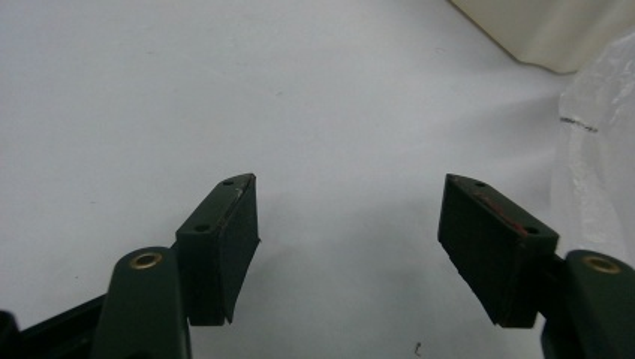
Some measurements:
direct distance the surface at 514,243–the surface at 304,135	0.101m.
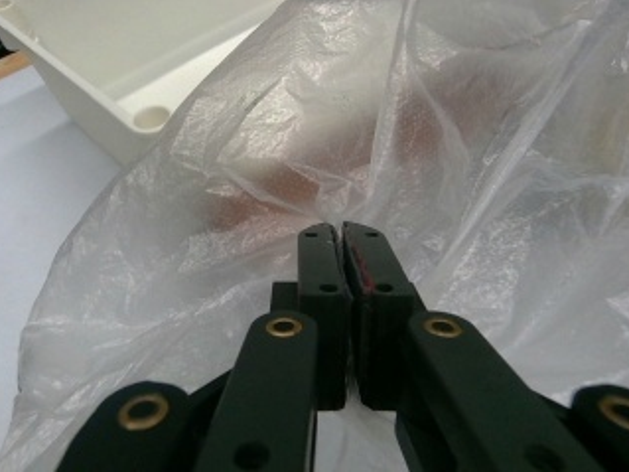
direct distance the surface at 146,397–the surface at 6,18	0.307m.
